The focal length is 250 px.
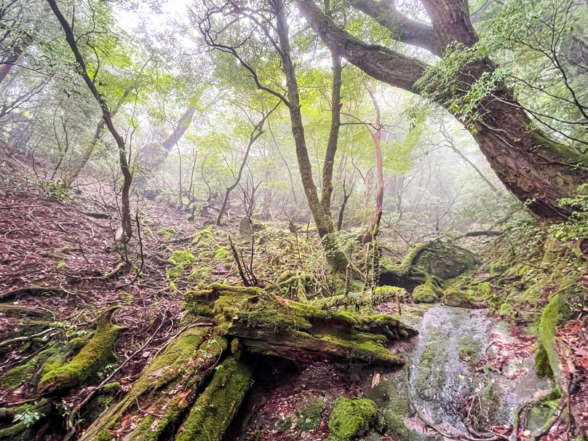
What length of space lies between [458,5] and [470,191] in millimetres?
15808

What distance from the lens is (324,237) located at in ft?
23.3

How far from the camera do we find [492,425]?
115 inches

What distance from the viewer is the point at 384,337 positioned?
14.7 feet

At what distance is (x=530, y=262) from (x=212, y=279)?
8126 mm

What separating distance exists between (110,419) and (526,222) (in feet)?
28.4

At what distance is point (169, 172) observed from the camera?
23.2m

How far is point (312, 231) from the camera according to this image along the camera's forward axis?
479 inches

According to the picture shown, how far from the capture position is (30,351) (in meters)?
3.65

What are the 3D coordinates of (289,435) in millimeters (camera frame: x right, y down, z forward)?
(-59, 2644, 3030)

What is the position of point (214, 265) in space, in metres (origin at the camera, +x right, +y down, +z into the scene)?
(-2.68, 1.54, 8.33)

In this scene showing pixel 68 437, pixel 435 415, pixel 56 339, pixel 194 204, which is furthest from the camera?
pixel 194 204

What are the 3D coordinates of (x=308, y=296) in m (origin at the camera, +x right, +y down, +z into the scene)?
(0.39, 2.10, 6.83)

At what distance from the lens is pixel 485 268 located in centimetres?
780

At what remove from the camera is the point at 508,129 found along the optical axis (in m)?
5.95

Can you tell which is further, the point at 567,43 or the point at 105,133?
the point at 105,133

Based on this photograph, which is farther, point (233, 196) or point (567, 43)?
point (233, 196)

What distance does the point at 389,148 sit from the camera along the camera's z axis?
50.2ft

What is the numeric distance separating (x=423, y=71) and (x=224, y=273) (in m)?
8.19

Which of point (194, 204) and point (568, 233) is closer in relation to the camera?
point (568, 233)

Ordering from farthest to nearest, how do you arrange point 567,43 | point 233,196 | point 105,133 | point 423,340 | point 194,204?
point 233,196
point 194,204
point 105,133
point 567,43
point 423,340

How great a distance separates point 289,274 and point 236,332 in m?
4.00

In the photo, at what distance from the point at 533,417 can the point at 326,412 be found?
235cm
